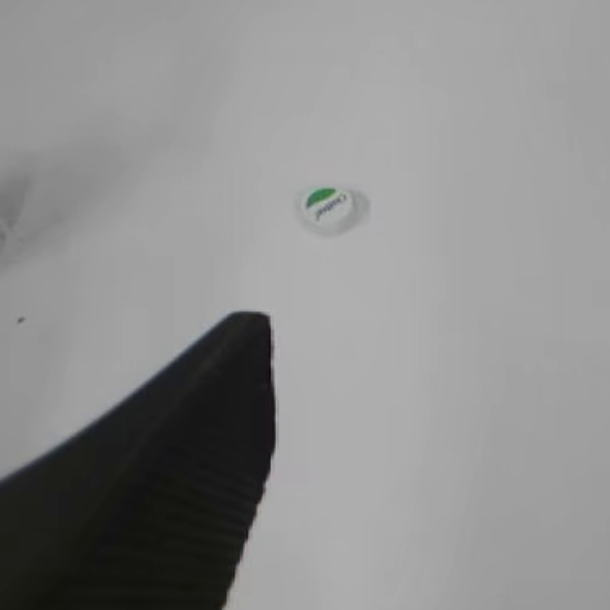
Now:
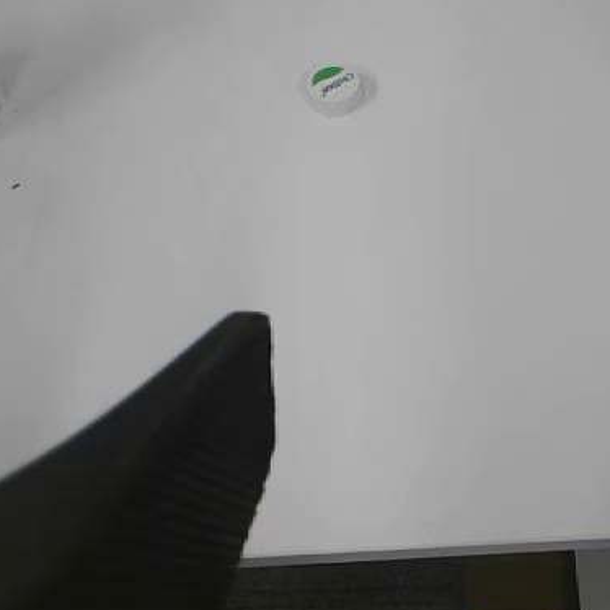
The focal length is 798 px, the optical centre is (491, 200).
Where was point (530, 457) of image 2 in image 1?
[522, 592]
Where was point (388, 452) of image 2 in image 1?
[384, 591]
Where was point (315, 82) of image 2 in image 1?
[309, 205]
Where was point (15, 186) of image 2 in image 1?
[20, 321]
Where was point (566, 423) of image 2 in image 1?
[557, 555]
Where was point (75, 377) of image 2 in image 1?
hidden
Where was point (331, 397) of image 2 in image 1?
[327, 533]
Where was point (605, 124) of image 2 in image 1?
[589, 240]
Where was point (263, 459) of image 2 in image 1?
on the gripper
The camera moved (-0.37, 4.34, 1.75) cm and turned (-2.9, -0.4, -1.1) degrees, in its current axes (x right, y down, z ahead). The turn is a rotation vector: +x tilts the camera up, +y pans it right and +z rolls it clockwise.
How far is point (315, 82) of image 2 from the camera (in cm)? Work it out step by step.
Match in image 1: (309, 205)
Lens distortion: small
Corrected for the turn = (309, 205) rotated by (2.9, 0.4, 1.1) degrees = (315, 161)
Disparity in y = 161 - 82 = 79 px
Pixels from centre = 161 - 200 = -39 px
Depth = (focal length × move down - pixels from centre × move ahead) / disparity = (798 × 4.34 - (-39) × 1.75) / 79 = (3463.32 - (-68.25)) / 79 = 3531.57 / 79 = 44.7 cm
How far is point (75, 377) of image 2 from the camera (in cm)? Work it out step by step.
Match in image 1: hidden, so can't triangulate
Depth by eye ≈ 35.6 cm
